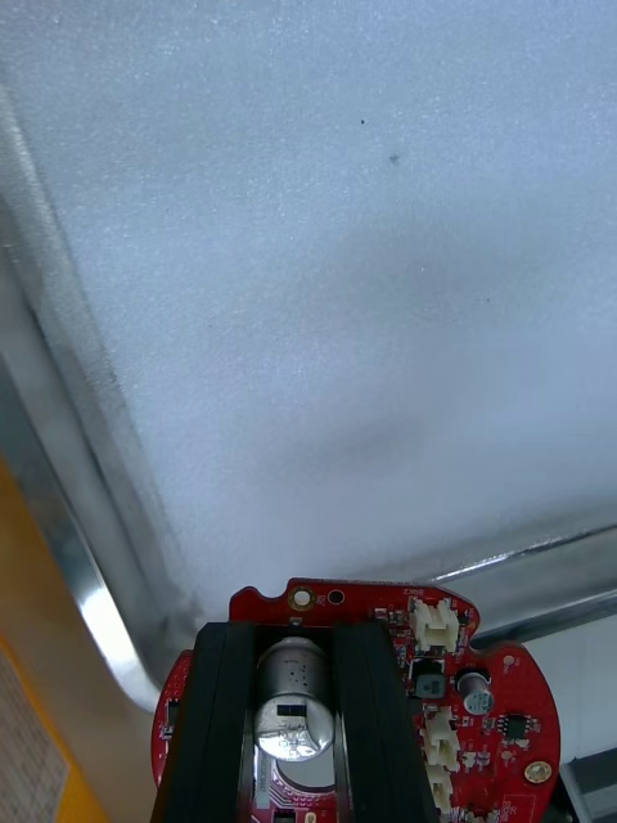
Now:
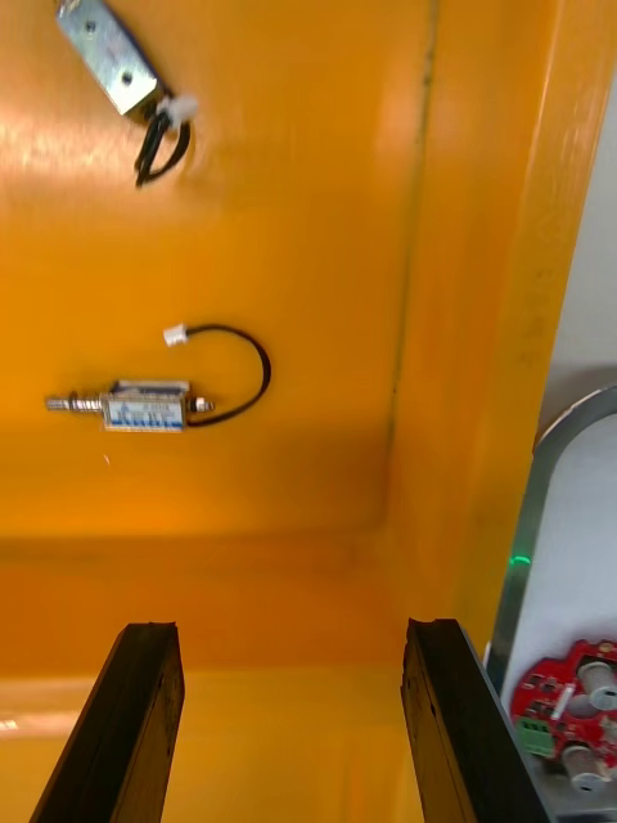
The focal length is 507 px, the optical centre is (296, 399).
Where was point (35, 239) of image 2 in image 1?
out of view
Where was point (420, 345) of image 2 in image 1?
out of view
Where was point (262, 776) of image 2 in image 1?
out of view
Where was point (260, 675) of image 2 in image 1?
out of view
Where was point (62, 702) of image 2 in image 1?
out of view
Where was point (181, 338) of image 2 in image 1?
out of view
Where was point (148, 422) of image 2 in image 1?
out of view
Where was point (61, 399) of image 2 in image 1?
out of view
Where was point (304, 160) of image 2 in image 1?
out of view
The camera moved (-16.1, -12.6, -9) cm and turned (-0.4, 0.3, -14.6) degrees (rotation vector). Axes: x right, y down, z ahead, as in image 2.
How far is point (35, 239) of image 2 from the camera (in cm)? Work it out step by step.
Match in image 1: out of view, so can't triangulate
Depth ~ 16.9 cm
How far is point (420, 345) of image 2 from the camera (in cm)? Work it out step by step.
Match in image 1: out of view, so can't triangulate
Depth ~ 17.5 cm
